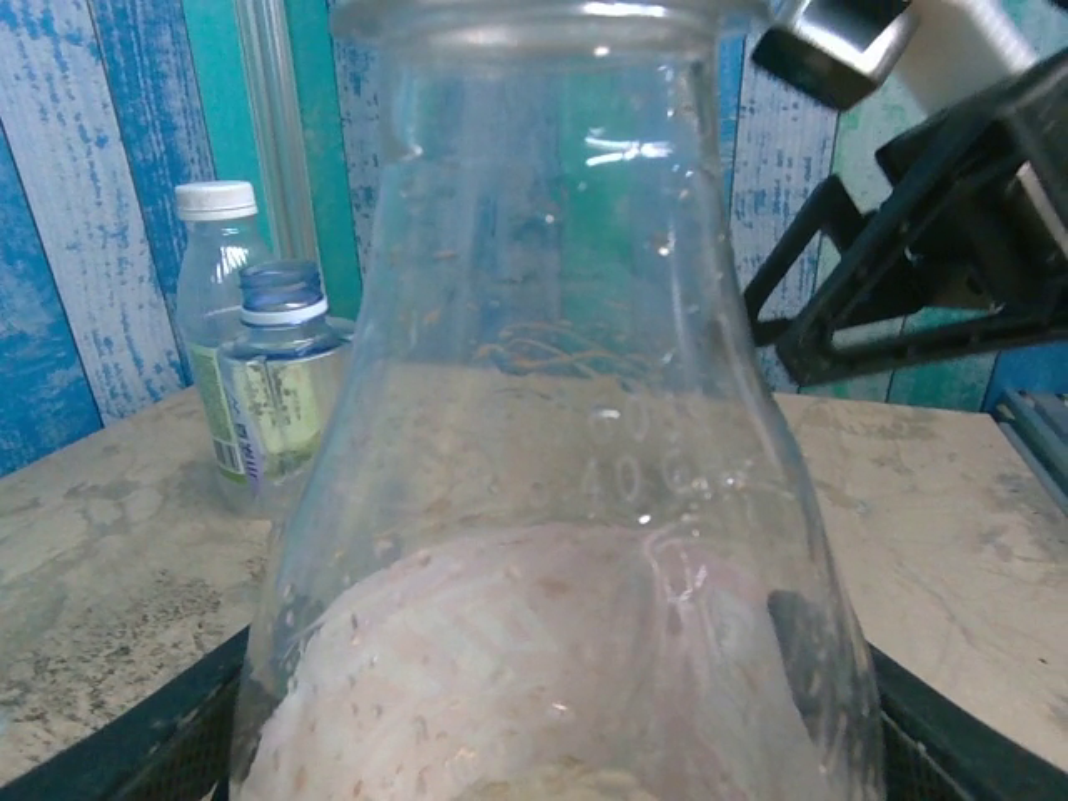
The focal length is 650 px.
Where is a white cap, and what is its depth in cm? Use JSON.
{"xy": [206, 201], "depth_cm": 34.4}
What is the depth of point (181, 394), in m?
0.604
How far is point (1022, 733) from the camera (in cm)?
26.5
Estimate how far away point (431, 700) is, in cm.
7.5
